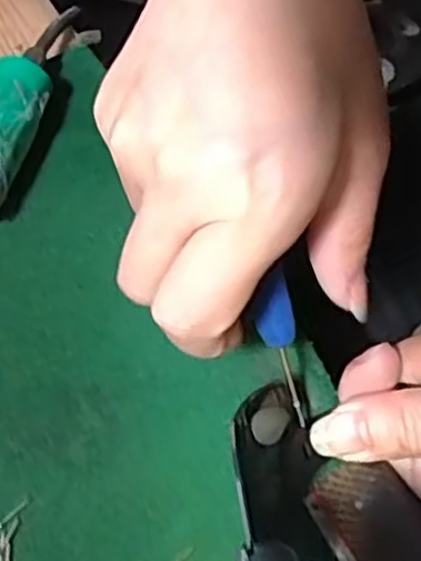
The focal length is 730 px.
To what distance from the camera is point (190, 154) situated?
0.18m

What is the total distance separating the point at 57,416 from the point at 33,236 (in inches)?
2.69

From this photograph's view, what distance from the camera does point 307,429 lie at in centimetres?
24.0

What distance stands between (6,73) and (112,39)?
3.913 feet

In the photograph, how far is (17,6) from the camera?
1.082 feet

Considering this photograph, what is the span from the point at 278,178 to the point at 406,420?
3.71 inches

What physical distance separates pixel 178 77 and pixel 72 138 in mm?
118

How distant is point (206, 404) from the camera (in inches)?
9.78

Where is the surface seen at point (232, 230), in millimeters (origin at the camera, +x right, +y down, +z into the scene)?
(5, -13, 183)

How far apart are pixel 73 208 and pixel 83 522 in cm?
11.3

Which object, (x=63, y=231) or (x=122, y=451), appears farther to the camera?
(x=63, y=231)

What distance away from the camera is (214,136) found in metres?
0.18

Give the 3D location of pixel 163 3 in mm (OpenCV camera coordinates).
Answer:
(-12, -74, 191)

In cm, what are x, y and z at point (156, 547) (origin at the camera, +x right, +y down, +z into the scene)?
(-1.7, 7.9, 22.9)

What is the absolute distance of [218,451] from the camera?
0.800 feet

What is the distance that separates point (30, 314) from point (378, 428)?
0.12 metres

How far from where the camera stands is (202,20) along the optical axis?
182 mm

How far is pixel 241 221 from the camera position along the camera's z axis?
182mm

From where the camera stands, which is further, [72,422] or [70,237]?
[70,237]

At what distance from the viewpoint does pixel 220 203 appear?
18.2 cm
